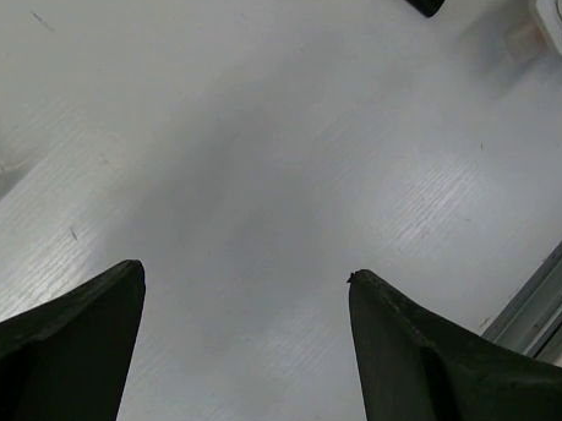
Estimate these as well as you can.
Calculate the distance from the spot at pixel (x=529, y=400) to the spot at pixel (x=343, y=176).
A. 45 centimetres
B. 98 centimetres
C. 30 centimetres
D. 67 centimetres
C

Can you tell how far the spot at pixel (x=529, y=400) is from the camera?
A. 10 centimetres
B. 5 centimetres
B

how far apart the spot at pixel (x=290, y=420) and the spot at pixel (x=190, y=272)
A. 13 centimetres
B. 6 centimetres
A

